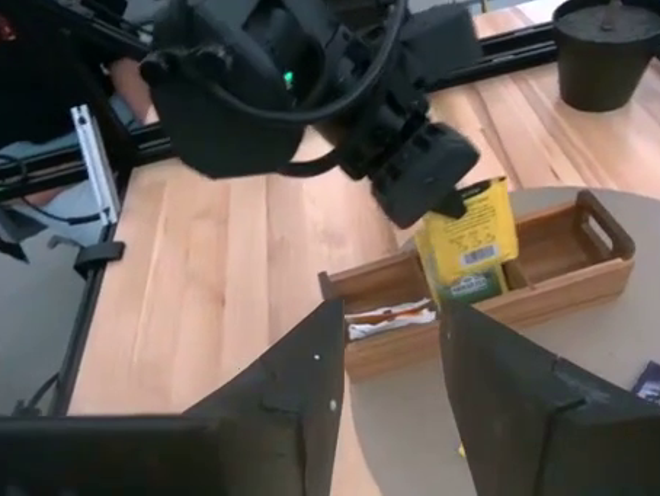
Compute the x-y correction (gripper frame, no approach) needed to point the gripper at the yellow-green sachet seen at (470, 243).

3.1 in to the right, then 3.0 in down.

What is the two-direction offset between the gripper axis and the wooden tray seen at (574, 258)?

7.4 in to the right, then 4.3 in down.

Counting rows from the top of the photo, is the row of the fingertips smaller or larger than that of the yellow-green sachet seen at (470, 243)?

Larger.

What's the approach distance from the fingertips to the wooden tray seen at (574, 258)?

Approximately 11.6 in.

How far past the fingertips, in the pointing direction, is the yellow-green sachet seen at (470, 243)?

Approximately 9.5 in.

